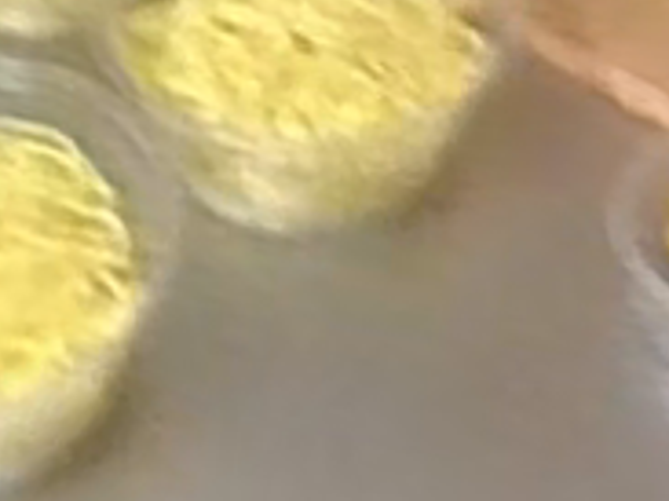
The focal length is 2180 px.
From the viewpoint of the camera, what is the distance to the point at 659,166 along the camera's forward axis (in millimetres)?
811

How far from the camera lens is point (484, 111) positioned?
0.859m

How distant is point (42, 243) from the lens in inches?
30.14

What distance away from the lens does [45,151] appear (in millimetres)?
782

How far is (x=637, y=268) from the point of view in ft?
2.668

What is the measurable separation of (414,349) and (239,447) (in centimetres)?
8.1

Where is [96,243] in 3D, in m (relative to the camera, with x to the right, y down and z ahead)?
(-0.084, -0.003, 0.772)

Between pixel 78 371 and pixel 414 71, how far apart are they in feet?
0.587

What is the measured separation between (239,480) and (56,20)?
204mm

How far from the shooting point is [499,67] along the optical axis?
33.00 inches

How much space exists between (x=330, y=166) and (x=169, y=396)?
112mm

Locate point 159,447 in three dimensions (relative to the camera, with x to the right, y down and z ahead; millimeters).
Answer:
(-68, 77, 849)

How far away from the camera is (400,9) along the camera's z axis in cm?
84.2

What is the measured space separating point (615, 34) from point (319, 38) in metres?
0.127

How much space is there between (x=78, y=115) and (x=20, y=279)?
61mm

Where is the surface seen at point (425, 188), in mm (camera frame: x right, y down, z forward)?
(35, -24, 841)

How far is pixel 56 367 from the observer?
740mm

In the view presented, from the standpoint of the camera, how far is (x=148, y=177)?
749mm
